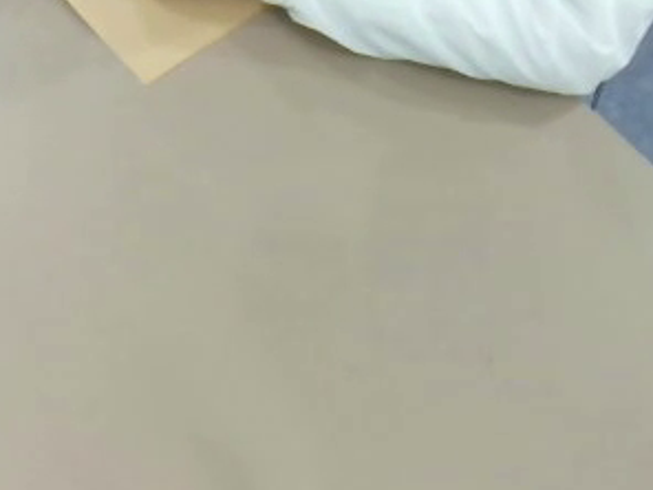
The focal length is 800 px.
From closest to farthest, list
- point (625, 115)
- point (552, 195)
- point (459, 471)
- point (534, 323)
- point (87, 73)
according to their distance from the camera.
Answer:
point (459, 471), point (534, 323), point (552, 195), point (87, 73), point (625, 115)

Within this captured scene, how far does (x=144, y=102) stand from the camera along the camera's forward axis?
0.58 meters

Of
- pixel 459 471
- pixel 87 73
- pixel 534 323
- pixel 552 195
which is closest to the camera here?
pixel 459 471

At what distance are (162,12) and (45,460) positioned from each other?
35.4 centimetres

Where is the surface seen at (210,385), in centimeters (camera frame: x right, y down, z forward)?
(-7.3, 8.7, 49.4)

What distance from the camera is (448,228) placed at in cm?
54.5

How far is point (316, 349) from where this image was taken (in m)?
0.51

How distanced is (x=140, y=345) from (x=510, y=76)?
324mm

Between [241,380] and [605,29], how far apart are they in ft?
1.16

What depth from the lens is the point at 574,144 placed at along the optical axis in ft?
1.90

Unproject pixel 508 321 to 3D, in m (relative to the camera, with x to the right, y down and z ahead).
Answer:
(0.119, 0.050, 0.516)

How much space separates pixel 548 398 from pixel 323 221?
0.625 feet

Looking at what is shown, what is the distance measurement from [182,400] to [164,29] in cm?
29.5

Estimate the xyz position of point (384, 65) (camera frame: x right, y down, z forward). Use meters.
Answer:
(0.043, -0.138, 0.604)

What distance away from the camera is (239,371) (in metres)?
0.50

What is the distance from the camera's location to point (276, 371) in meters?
0.50

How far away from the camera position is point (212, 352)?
503mm

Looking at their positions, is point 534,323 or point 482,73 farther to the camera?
point 482,73

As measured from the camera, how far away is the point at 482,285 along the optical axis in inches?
20.75

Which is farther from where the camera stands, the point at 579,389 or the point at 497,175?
the point at 497,175

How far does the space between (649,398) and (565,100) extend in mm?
239

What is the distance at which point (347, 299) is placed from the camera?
521mm

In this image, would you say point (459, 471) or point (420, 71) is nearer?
point (459, 471)
